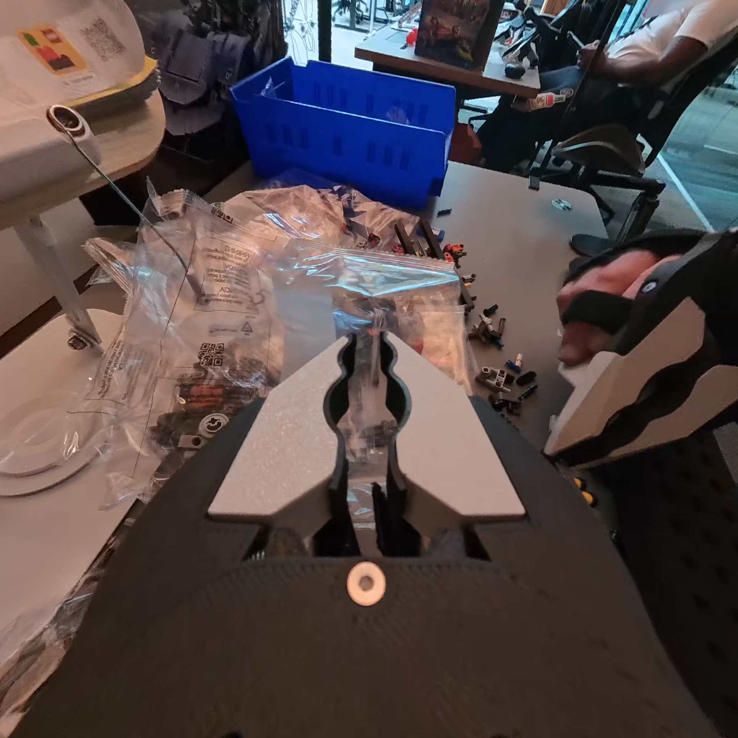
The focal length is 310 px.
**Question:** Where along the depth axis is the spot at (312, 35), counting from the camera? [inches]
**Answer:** 134 inches

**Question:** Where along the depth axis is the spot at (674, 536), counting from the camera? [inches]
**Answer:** 8 inches

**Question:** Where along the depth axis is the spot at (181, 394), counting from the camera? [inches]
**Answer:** 9 inches

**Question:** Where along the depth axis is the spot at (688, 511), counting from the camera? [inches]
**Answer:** 9 inches

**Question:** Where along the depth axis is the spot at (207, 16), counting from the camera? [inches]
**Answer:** 14 inches

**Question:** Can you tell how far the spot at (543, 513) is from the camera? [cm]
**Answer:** 6 centimetres

